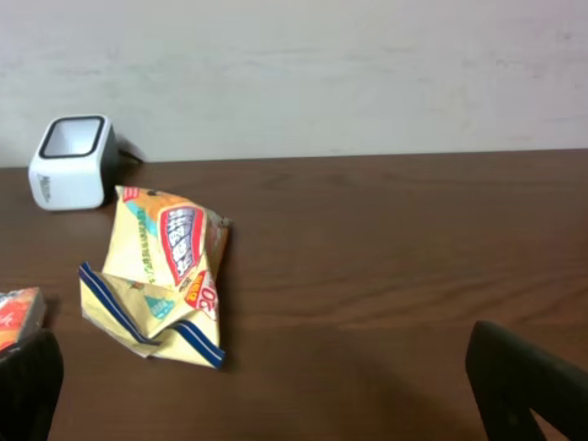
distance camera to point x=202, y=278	11 inches
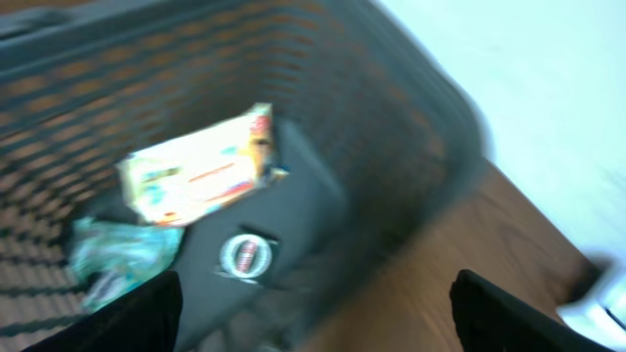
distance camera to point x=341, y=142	18 inches
